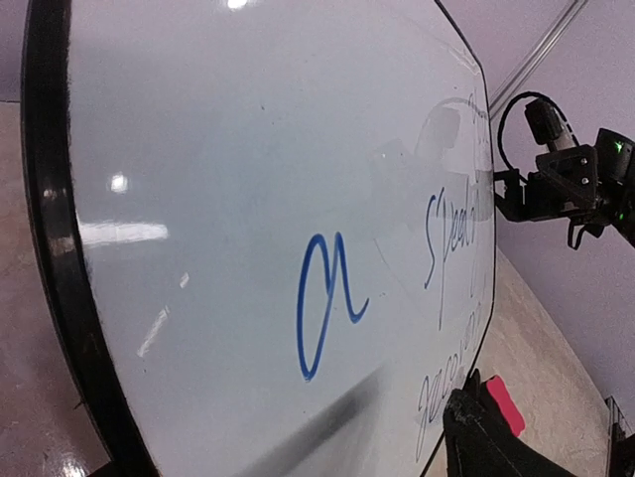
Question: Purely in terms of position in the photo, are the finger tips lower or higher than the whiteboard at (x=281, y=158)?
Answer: Lower.

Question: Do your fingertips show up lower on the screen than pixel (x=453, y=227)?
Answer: Yes.

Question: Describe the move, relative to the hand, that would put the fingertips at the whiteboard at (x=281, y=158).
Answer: 0.9 cm left / 7.0 cm up / 1.4 cm forward.

